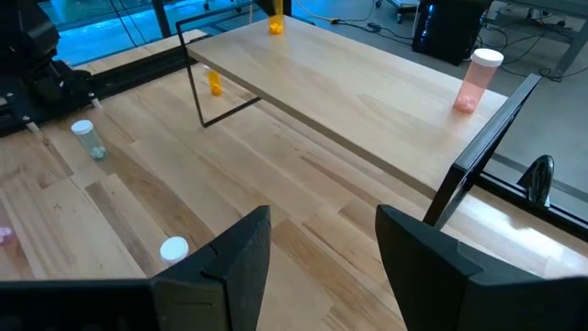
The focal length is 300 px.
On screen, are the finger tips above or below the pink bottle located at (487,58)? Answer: In the image, the finger tips are below the pink bottle located at (487,58).
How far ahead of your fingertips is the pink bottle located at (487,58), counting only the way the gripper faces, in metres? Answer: Approx. 0.207 m.
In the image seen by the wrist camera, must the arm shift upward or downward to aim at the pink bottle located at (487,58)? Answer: Needs to go up.
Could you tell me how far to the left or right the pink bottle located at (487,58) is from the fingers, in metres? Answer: Looks like 0.169 m right.
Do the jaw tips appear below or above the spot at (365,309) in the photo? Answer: In the photo, the jaw tips are above the spot at (365,309).
